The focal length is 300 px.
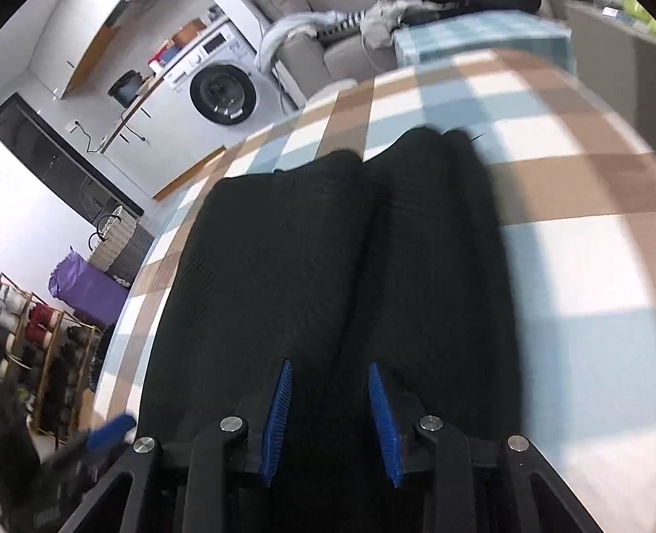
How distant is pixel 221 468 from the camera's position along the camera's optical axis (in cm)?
5.3

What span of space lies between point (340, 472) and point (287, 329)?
8.3cm

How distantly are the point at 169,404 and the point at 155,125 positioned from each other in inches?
106.59

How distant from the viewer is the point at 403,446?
63 millimetres

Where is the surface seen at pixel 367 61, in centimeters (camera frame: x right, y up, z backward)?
(21.7, 113.8, -132.1)

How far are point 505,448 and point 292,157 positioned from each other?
372mm

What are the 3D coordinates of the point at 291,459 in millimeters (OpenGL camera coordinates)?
(-17, -86, -111)

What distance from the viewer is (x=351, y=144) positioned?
305 mm

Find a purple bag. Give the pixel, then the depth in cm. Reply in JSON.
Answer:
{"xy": [86, 287], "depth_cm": 120.5}

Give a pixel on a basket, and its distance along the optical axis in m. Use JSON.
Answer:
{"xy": [117, 244], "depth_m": 1.285}

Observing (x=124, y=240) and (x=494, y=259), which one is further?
(x=124, y=240)

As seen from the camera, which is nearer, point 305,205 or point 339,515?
point 339,515

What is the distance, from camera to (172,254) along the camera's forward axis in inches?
15.51

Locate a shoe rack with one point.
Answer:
(23, 349)

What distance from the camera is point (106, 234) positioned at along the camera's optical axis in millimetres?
1231

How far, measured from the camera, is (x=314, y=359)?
5.46 inches

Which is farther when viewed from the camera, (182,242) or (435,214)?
(182,242)

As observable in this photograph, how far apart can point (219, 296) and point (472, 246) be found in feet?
0.580

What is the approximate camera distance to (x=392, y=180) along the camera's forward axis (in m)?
0.194

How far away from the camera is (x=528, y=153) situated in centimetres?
18.2
